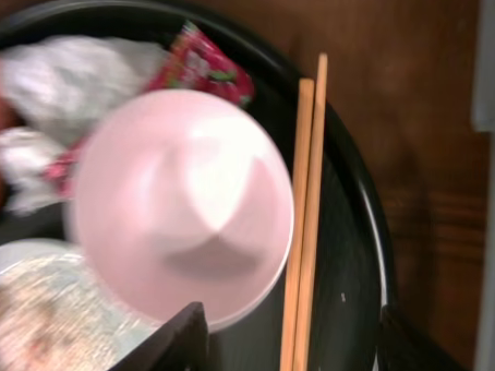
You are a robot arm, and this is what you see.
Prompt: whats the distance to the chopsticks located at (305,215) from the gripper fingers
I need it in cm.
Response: 9.5 centimeters

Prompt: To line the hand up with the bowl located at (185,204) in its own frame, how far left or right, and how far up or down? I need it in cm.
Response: Left by 6.4 centimeters, down by 2.8 centimeters

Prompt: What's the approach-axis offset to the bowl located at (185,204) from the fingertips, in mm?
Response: 127 millimeters

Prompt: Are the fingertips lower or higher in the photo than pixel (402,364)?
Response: Higher

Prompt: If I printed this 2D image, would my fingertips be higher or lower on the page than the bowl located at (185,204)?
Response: Lower

